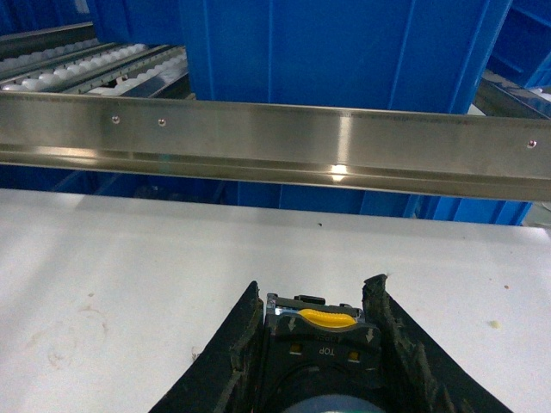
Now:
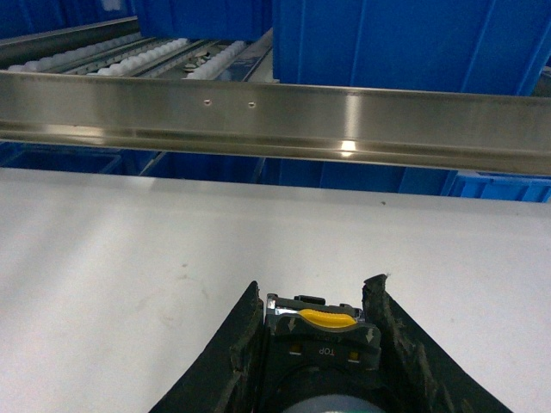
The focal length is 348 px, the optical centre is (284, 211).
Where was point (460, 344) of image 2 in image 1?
hidden
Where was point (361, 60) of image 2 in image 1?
[278, 74]
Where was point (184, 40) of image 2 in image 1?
[141, 46]
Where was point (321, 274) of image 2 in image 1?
hidden
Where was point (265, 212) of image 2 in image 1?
[192, 233]
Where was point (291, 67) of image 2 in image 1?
[203, 82]
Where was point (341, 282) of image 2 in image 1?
hidden
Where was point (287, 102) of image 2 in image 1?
[200, 119]
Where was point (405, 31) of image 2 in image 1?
[322, 42]
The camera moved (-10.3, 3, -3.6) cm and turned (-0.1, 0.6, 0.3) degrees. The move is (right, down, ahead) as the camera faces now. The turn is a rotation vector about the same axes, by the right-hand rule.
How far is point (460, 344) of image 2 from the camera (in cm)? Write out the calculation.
Same point in image 1: hidden, so can't triangulate
Estimated depth ~ 37.0 cm
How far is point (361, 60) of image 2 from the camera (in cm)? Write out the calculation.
Same point in image 1: (278, 74)
Lens distortion: small
With the camera's turn undone = (278, 74) rotated by (0.1, -0.6, -0.3) degrees = (274, 73)
Parallax in x = 274 - 361 = -87 px
Pixels from centre = 274 - 284 = -10 px
Depth = (focal length * move right - pixels from centre * move ahead) / parallax = (348 * (-10.3) - (-10) * (-3.6)) / (-87) = (-3584.4 - 36) / (-87) = -3620.4 / (-87) = 41.6 cm
